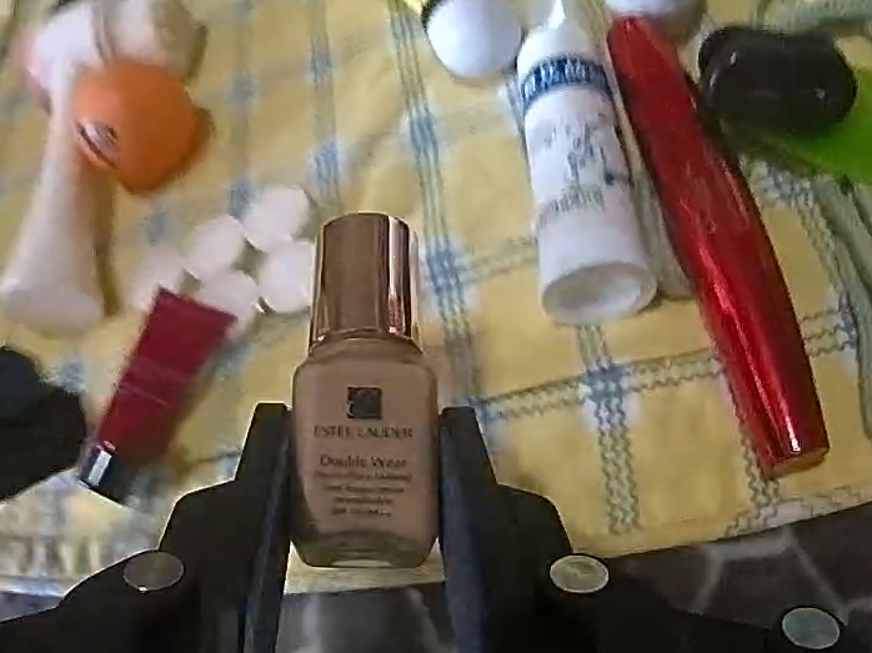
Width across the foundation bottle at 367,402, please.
Roughly 2.2 cm

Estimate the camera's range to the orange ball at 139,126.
Roughly 22.3 cm

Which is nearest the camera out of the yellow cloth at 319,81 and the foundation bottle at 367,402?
The foundation bottle

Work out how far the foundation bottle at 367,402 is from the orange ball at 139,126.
Roughly 14.0 cm

